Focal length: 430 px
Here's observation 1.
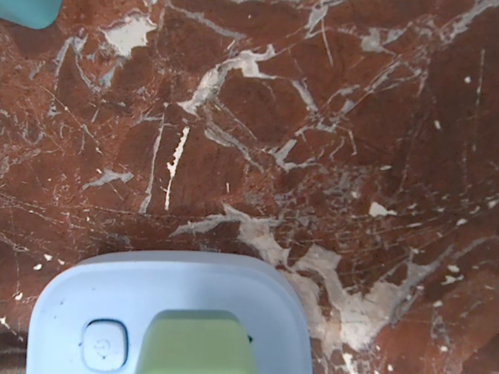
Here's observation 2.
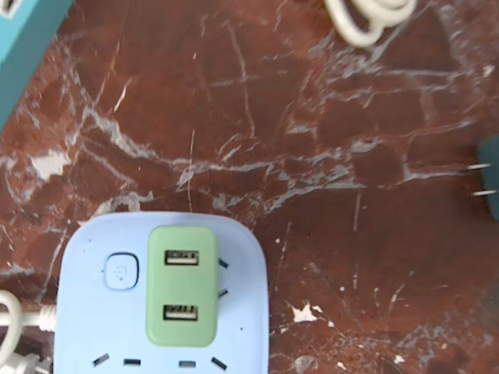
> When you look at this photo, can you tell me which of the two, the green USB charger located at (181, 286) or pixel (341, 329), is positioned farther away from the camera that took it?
Pixel (341, 329) sits farther back.
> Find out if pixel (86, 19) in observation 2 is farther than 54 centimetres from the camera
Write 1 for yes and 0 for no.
0
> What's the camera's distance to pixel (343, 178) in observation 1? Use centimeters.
The depth is 17.2 centimetres.
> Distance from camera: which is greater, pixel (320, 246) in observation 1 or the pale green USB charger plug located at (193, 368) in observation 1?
That would be pixel (320, 246) in observation 1.
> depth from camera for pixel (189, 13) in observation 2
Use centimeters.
About 24.9 centimetres from the camera.
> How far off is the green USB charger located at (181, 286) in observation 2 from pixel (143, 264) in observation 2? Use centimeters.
They're about 5.0 centimetres apart.
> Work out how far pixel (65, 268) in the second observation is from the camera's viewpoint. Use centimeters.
Looks like 19.5 centimetres.
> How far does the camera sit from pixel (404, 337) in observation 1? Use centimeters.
The depth is 17.1 centimetres.
